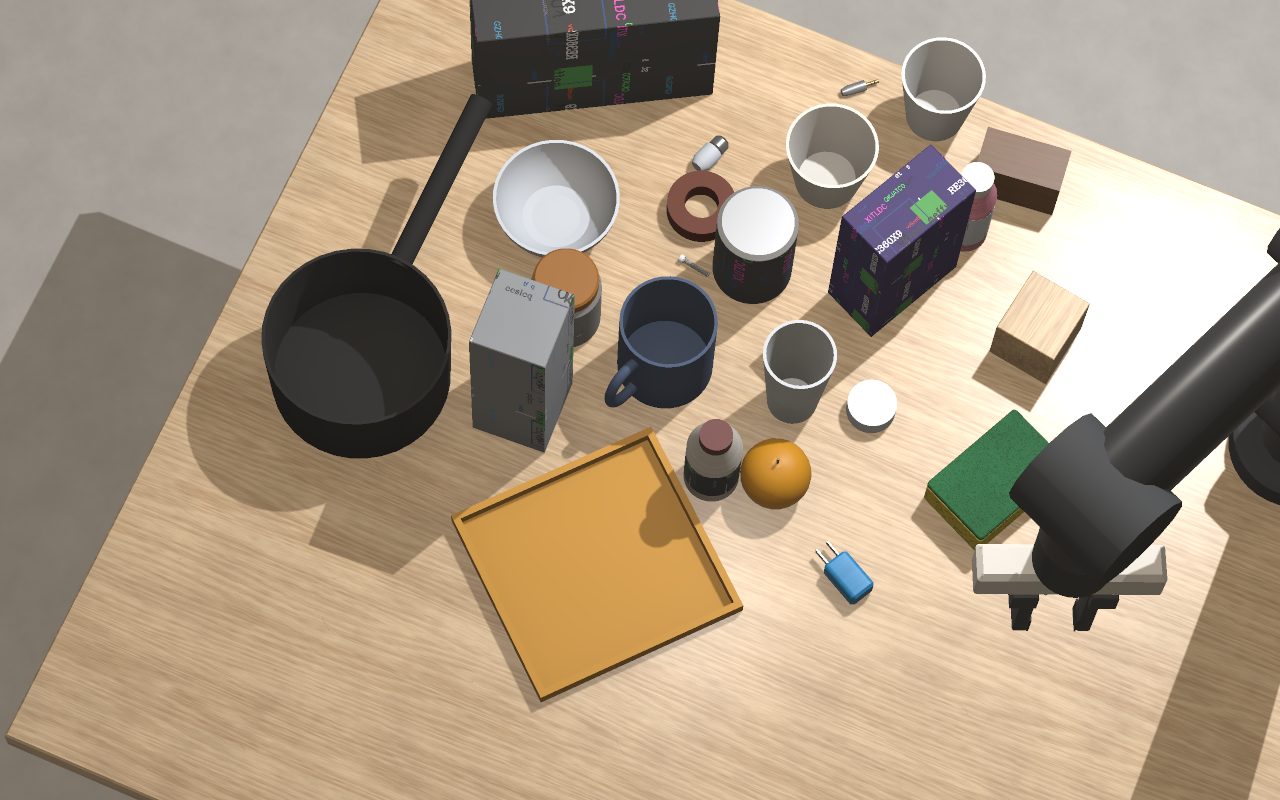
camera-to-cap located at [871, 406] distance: 3.49 meters
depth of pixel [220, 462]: 3.47 meters
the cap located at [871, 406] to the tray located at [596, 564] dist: 0.29 meters
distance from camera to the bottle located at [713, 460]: 3.39 meters
